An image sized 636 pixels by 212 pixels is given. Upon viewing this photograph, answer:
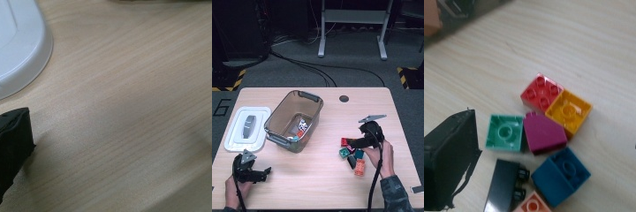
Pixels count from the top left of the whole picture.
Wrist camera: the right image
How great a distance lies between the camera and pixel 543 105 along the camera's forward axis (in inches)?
6.97

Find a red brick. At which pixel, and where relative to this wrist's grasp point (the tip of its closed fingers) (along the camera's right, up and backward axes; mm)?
(542, 91), offset (-3, 21, -74)

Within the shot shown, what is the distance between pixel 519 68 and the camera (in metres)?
0.22

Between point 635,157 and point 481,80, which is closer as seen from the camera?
point 635,157

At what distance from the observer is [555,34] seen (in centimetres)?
23.5

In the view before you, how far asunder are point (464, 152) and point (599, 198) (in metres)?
0.13

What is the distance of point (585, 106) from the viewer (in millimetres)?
173

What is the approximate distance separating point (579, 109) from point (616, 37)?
11.0 centimetres

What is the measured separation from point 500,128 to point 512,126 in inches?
0.48

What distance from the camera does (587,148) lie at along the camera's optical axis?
179 millimetres

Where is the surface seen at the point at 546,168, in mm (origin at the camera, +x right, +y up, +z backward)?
(13, -49, -151)

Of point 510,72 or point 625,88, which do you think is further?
point 510,72

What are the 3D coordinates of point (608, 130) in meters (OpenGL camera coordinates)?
(0.077, -0.024, -0.183)

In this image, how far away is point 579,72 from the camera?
21.1cm

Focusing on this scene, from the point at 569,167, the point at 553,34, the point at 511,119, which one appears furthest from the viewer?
the point at 553,34

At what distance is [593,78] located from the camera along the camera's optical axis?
20.5 cm

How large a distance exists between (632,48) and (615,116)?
88 millimetres

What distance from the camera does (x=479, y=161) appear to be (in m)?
0.19
